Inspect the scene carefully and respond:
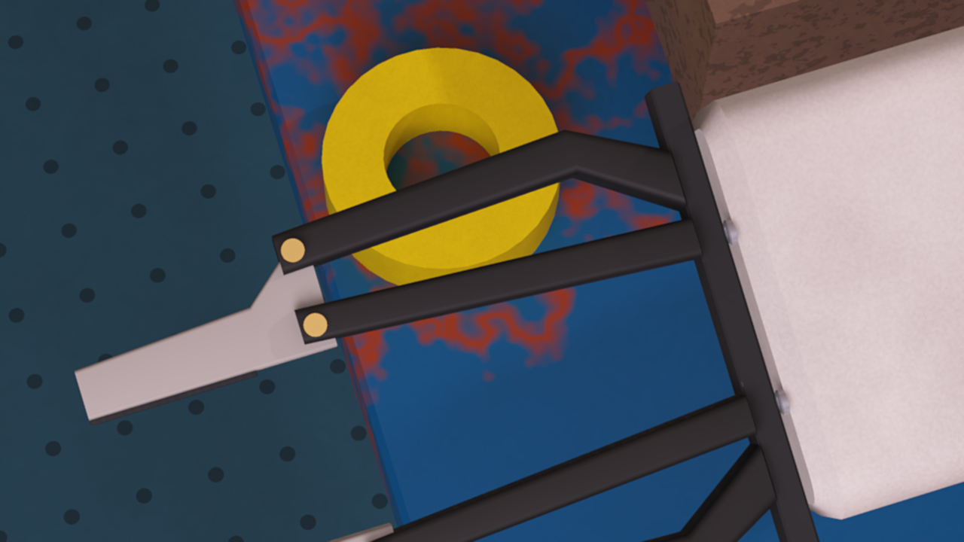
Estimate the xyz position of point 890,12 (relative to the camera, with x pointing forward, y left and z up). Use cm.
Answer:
(83.9, -11.0, 6.9)

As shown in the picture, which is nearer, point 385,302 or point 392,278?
point 385,302

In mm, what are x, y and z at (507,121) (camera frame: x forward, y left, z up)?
(861, -7, 41)

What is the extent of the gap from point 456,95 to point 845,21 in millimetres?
109

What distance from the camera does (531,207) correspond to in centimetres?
85.2

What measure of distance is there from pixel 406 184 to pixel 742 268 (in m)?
0.28

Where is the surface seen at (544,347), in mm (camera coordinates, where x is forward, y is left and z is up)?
(858, -17, -21)

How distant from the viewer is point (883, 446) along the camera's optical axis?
59.4 centimetres

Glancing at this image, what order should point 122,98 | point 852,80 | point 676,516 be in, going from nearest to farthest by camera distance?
point 852,80 → point 676,516 → point 122,98

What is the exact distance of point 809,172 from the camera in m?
0.60

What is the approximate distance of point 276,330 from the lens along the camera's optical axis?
604 mm

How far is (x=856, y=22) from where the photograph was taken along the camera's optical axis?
0.84m

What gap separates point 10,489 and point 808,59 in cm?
103.9

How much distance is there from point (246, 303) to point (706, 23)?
105.0 cm

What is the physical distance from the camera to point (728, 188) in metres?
0.60

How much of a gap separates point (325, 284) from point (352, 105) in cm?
5.2

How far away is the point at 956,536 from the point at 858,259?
261mm

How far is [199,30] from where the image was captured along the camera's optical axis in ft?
6.27

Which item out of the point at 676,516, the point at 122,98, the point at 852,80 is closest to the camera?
the point at 852,80

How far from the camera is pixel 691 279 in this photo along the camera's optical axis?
2.839 feet

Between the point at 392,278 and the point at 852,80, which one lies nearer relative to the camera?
the point at 852,80

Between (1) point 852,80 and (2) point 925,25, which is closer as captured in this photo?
(1) point 852,80

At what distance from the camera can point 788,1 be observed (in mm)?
813
